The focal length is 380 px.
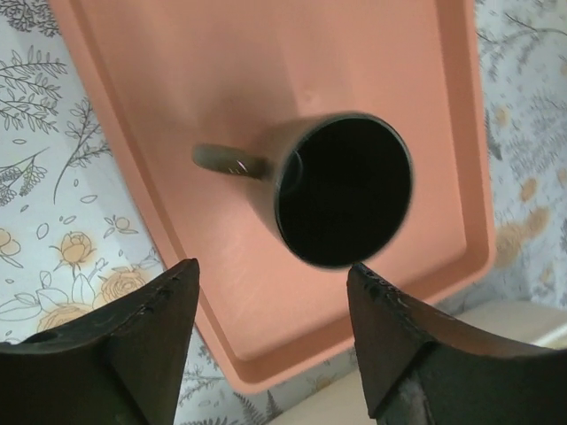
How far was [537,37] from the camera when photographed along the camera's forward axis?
1.026 feet

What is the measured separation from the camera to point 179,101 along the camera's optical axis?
0.208 meters

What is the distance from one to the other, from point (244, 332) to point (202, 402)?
0.072 meters

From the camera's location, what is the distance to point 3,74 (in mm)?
188

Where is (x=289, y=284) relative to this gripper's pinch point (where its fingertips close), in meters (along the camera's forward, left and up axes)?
(0.115, -0.009, -0.030)

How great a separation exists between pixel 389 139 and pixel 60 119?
0.560 ft

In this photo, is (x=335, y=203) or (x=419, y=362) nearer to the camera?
(x=419, y=362)

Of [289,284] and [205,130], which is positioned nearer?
[205,130]

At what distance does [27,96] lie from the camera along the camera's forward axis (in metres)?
0.194

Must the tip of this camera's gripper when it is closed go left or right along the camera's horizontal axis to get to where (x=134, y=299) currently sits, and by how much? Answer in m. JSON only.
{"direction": "left", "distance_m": 0.033}

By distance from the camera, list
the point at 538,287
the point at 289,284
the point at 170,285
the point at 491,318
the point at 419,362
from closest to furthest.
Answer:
the point at 419,362
the point at 170,285
the point at 289,284
the point at 491,318
the point at 538,287

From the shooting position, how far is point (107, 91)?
189mm

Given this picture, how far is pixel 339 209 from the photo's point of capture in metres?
0.207

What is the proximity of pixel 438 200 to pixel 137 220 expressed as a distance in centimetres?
21.8

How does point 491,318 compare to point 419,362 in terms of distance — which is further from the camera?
point 491,318

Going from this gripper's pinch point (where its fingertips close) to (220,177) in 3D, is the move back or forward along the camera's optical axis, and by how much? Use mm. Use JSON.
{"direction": "forward", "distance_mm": 78}

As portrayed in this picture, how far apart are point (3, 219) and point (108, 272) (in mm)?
63

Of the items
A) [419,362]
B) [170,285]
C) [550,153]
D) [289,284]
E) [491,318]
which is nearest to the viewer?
[419,362]

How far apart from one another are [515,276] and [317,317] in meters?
0.227

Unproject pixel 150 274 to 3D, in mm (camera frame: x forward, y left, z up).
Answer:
(241, 85, -40)

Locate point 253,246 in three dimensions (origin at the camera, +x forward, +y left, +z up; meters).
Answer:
(0.247, 0.019, -0.022)

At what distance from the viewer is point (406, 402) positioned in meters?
0.078

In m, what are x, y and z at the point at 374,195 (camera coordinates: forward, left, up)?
(0.188, -0.044, 0.008)

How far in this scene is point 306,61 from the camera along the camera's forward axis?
0.230 m

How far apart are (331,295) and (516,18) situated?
26.0cm

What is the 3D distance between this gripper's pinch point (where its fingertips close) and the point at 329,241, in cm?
4.7

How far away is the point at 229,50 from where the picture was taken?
211 millimetres
